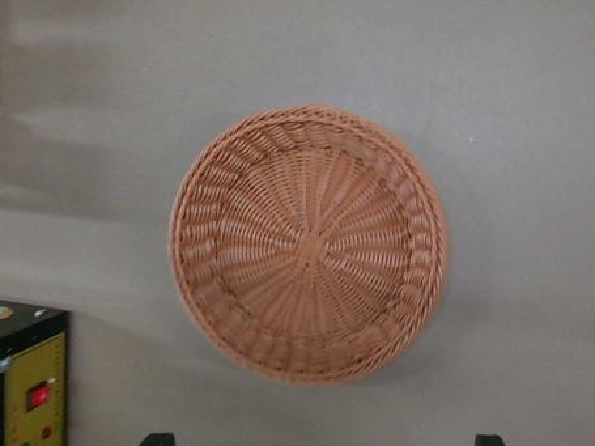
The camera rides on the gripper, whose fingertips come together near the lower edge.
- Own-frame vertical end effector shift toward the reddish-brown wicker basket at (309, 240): up
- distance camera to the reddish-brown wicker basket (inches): 22.4
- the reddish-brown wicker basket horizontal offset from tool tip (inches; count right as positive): -2.0
